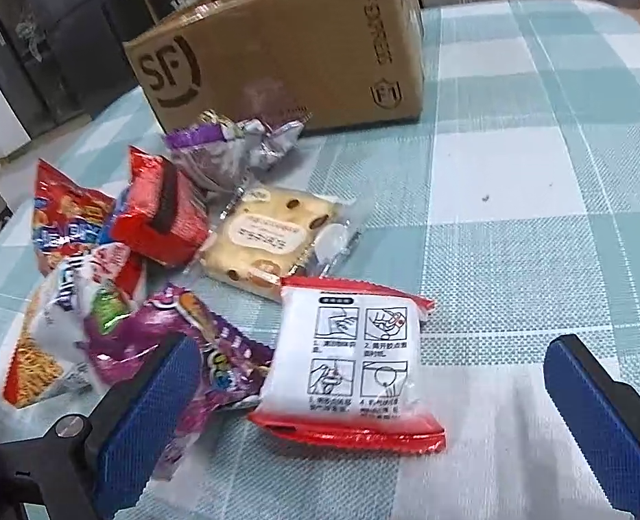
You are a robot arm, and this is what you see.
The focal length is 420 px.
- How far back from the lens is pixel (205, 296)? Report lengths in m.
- Roughly 0.235 m.
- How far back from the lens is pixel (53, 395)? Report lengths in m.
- Roughly 0.198 m.
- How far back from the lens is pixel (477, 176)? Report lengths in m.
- Roughly 0.226 m.
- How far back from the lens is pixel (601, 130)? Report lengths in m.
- Roughly 0.215 m.
